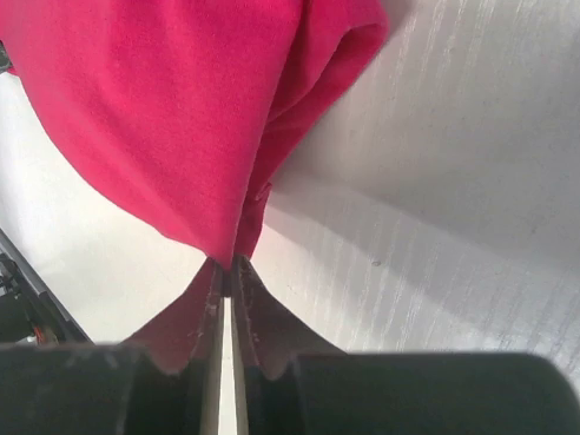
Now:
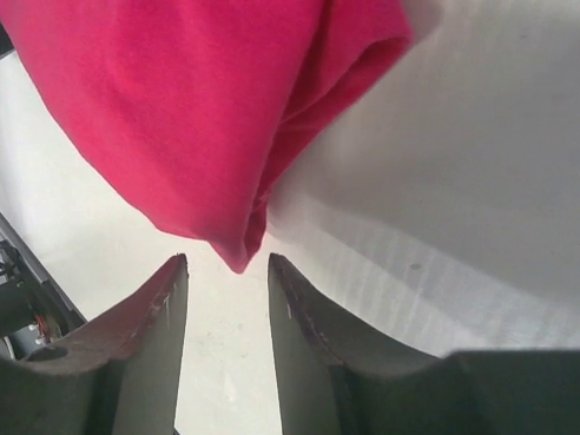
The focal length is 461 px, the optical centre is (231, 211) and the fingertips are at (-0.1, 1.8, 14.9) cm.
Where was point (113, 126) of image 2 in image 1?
[103, 138]
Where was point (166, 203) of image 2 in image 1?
[158, 211]
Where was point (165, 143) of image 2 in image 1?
[152, 152]
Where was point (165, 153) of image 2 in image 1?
[153, 162]
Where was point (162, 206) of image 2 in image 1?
[154, 214]
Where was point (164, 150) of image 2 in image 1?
[152, 159]
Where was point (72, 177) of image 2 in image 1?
[67, 189]
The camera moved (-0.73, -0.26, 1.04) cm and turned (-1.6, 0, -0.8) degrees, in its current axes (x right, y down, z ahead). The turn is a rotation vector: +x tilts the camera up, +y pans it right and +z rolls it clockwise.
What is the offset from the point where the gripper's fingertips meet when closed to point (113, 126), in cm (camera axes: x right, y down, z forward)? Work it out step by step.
Match in image 1: (103, 138)
Lens distortion: small
With the camera's turn undone = (103, 138) rotated by (1.6, 0, 0.8) degrees = (104, 123)
Parallax in x = 104 - 113 = -9 px, too small to triangulate
Estimated depth ≈ 15.3 cm
Right of the camera = (x - centre x) * depth / focal length = (113 - 231) * 15.3 / 461 = -3.9 cm
Down from the camera = (y - centre y) * depth / focal length = (126 - 211) * 15.3 / 461 = -2.8 cm
From the fingertips = (right, down, depth) - fingertips = (-3.9, -2.8, 15.3) - (-0.1, 1.8, 14.9) = (-3.8, -4.6, 0.4) cm
Between the fingers? no
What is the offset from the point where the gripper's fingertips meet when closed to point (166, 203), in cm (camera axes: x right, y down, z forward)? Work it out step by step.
Match in image 1: (158, 211)
Lens distortion: small
With the camera's turn undone = (158, 211) rotated by (1.6, 0, 0.8) degrees = (158, 197)
Parallax in x = 158 - 166 = -8 px, too small to triangulate
Estimated depth ≈ 15.5 cm
Right of the camera = (x - centre x) * depth / focal length = (166 - 231) * 15.5 / 461 = -2.2 cm
Down from the camera = (y - centre y) * depth / focal length = (203 - 211) * 15.5 / 461 = -0.3 cm
From the fingertips = (right, down, depth) - fingertips = (-2.2, -0.3, 15.5) - (-0.1, 1.8, 14.9) = (-2.1, -2.1, 0.6) cm
Between the fingers? no
